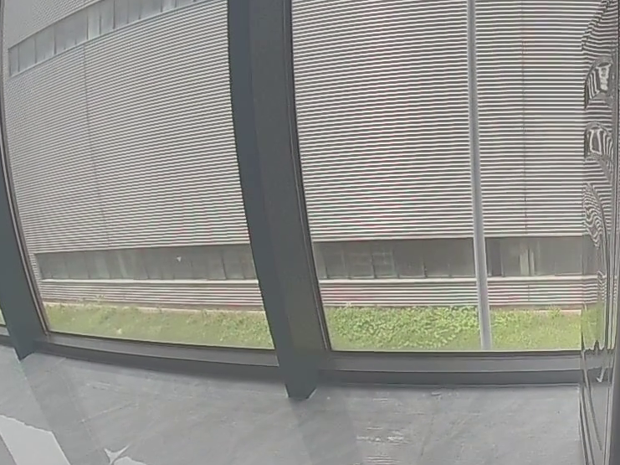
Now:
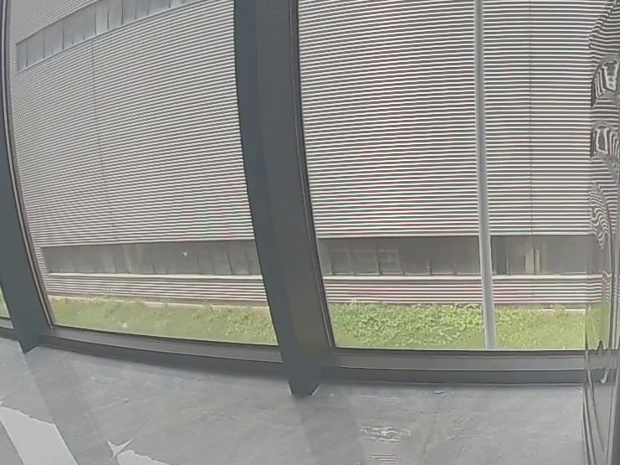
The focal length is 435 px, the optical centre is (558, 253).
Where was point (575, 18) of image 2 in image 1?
[567, 20]
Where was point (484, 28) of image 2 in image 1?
[476, 30]
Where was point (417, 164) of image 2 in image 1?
[412, 167]
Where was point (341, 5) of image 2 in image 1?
[334, 7]
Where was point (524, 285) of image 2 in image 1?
[519, 287]
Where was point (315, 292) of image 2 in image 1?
[310, 296]
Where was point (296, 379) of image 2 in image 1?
[293, 382]
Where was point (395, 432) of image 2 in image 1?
[392, 434]
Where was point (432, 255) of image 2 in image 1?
[428, 257]
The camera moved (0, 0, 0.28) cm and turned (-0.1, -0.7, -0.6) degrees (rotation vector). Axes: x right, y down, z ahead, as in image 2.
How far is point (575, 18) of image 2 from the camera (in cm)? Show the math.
In image 1: (567, 20)
Lens distortion: too large to triangulate
Depth ≈ 91.7 cm
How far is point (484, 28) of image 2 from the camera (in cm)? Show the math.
In image 1: (476, 30)
Lens distortion: too large to triangulate
Depth ≈ 92.0 cm
